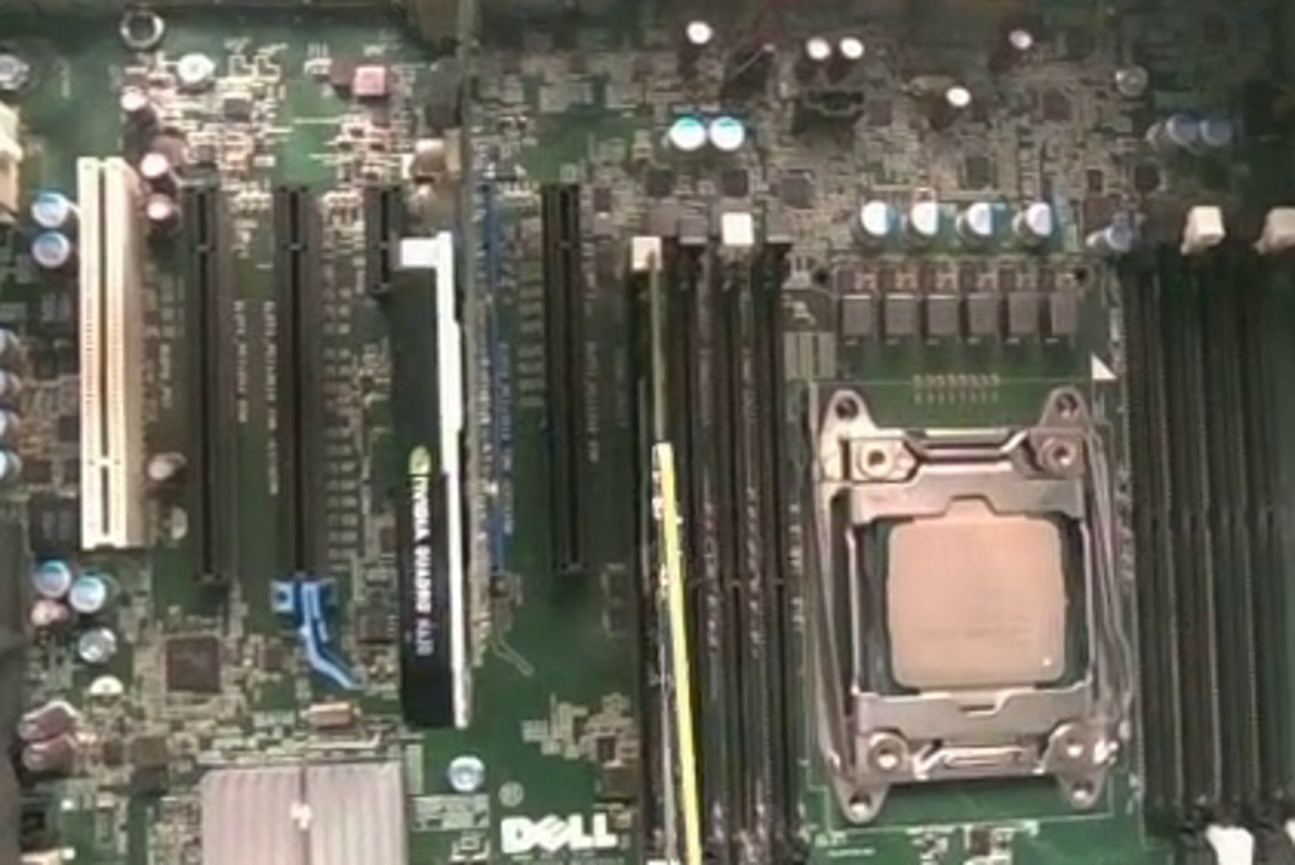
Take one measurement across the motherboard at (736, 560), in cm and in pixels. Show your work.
True size ≈ 29.9 cm
Edges: (38, 597), (1291, 532)
Size in pixels = √((1291 - 38)² + (597 - 532)²) = 1255 px
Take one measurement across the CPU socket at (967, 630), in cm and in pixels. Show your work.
True size ≈ 8.3 cm
Edges: (954, 433), (978, 781)
Size in pixels = √((978 - 954)² + (781 - 433)²) = 349 px
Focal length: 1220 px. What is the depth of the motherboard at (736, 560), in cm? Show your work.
Depth = focal length × true size / size in pixels = 1220 × 29.9 / 1255 = 29.1 cm
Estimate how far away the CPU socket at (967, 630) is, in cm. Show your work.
Depth = focal length × true size / size in pixels = 1220 × 8.3 / 349 = 29.0 cm
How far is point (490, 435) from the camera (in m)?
0.286
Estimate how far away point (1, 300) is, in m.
0.274
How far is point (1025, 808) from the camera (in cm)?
29.7
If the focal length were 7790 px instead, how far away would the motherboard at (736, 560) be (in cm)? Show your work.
Depth = focal length × true size / size in pixels = 7790 × 29.9 / 1255 = 185.6 cm
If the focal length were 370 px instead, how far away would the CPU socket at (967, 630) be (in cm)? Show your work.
Depth = focal length × true size / size in pixels = 370 × 8.3 / 349 = 8.8 cm
